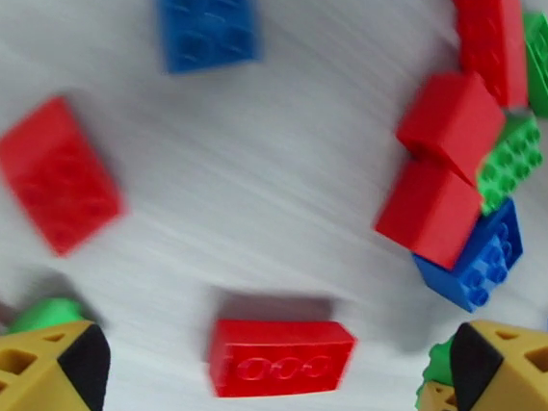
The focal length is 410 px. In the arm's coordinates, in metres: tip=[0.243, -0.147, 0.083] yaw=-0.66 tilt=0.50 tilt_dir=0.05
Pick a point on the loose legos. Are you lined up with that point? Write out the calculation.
Loose legos: at (278, 354)
Spot straight below the gripper: (195, 258)
Error right in the image ~ 0.029 m
Error up in the image ~ -0.044 m
Image right, in the arm's axes = (cos(yaw), sin(yaw)) = (cos(-0.66), sin(-0.66)) = (0.790, -0.613)
Image up, in the arm's axes = (-sin(yaw), cos(yaw)) = (0.613, 0.790)
Move = error right * image right + error up * image up = 0.029 * (0.790, -0.613) + (-0.044) * (0.613, 0.790) = (-0.004, -0.053) m
New position = tip + move = (0.243, -0.147) + (-0.004, -0.053) = (0.239, -0.200) m
Length of the move = sqrt((-0.004)**2 + (-0.053)**2) = 0.053 m
Lined up (within 0.02 m)? 0.053 >= 0.02, so no
